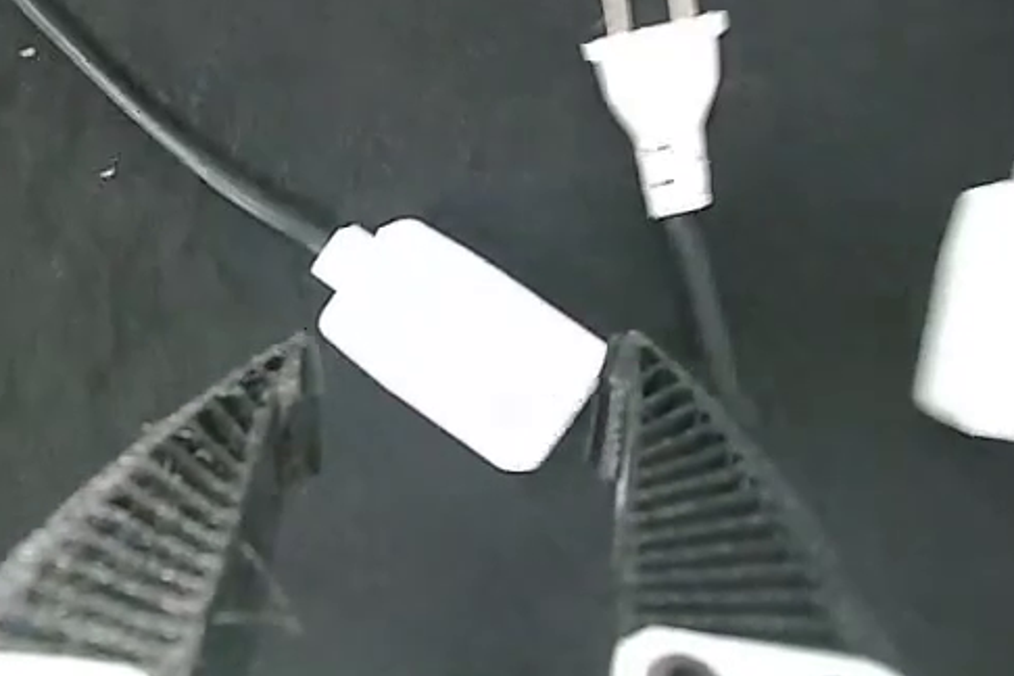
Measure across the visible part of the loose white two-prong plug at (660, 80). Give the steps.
Physical span ~ 2.4 cm
Opposite edges: (608, 102), (718, 57)
Apparent span = sqrt((718 - 608)**2 + (102 - 57)**2) = 119 px
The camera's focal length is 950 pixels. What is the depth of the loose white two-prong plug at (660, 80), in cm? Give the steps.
Distance = focal length * physical span / apparent span = 950 * 2.4 / 119 = 19.2 cm
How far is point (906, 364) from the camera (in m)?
0.199
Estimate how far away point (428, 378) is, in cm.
18.5
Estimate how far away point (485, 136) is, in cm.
19.8
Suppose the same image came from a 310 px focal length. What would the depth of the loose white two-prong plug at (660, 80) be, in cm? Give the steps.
Distance = focal length * physical span / apparent span = 310 * 2.4 / 119 = 6.3 cm
